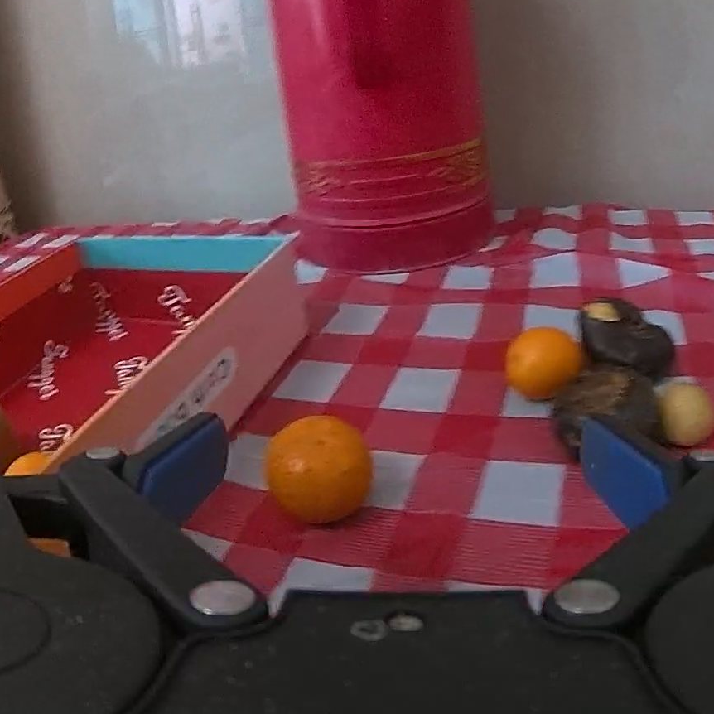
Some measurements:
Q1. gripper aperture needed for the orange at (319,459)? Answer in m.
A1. The orange at (319,459): about 0.036 m.

